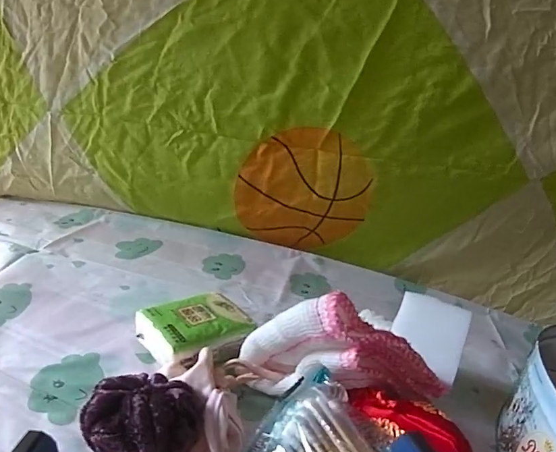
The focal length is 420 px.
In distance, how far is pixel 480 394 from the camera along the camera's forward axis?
29.0cm

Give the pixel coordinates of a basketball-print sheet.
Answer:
(302, 94)

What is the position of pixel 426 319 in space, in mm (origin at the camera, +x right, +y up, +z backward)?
(103, -60, -267)

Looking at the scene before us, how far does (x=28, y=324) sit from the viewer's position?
0.257 metres

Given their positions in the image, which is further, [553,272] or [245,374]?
[553,272]

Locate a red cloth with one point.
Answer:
(430,432)

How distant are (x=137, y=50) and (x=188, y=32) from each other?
0.062 metres

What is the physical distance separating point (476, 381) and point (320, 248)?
0.772 feet

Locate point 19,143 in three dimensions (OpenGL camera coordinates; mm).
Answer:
(-338, 130, -475)

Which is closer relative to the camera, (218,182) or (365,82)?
(365,82)

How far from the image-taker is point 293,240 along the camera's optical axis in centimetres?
48.1

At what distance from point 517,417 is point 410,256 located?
26.3 cm

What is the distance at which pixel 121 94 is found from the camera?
1.434 feet

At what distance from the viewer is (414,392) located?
0.209 m

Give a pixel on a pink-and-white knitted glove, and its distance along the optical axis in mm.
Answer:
[336,341], 197 mm

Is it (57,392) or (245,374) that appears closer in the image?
(57,392)

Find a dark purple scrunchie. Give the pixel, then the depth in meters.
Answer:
(140, 418), 0.160 meters

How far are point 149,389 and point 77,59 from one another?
418 millimetres

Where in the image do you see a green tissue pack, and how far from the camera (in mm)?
(194,320), 259 mm

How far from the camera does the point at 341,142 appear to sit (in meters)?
0.422

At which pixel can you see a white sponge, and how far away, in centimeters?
(434, 341), 25.6 centimeters

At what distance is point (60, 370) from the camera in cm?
22.0

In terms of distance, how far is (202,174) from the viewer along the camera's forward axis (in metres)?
0.458
